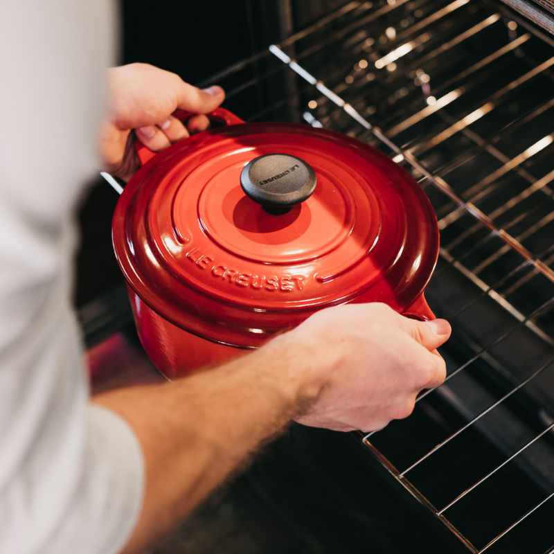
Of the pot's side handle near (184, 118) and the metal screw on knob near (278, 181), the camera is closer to the metal screw on knob.
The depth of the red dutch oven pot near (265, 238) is 603 millimeters.
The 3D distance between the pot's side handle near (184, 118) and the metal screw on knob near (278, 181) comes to 208 millimeters.
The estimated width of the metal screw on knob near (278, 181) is 53 millimeters.
